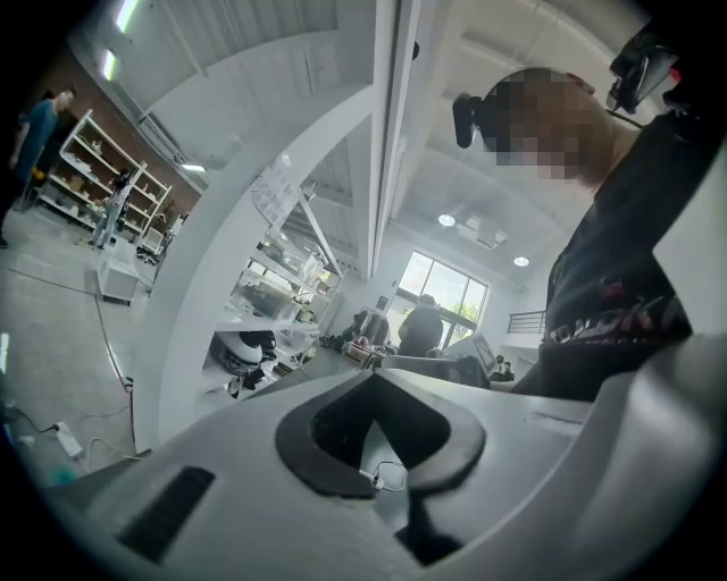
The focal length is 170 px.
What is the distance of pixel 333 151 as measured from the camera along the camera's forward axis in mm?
1741

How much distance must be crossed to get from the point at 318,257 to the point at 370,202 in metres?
1.16

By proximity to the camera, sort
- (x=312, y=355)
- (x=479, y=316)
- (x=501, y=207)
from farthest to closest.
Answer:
(x=479, y=316) → (x=501, y=207) → (x=312, y=355)

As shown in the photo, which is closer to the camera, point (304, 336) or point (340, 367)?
point (304, 336)

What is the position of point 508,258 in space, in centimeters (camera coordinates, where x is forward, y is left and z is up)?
(519.6, -520.9, 114.2)

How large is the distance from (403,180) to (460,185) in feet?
5.38

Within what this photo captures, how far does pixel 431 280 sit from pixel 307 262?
5.68m

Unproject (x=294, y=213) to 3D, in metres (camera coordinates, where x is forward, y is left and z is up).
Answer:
(1.189, 0.542, 0.574)

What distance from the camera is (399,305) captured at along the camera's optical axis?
6.11 meters

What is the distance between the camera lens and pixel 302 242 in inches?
56.00

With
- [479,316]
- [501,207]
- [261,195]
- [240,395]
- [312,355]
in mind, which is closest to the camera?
[261,195]

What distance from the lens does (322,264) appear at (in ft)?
5.43

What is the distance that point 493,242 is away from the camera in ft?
16.34

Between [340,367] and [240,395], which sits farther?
[340,367]

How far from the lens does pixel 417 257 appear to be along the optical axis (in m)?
6.42

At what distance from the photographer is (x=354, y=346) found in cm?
416.3

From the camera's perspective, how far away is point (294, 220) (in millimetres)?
1305

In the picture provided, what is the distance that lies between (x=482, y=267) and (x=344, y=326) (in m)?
5.68

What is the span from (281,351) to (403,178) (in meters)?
5.26

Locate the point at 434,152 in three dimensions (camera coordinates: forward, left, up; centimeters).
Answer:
(342.4, -169.0, 339.5)

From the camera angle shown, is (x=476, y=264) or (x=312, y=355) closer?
(x=312, y=355)

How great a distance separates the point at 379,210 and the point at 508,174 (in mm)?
3489

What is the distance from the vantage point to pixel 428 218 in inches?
221.31
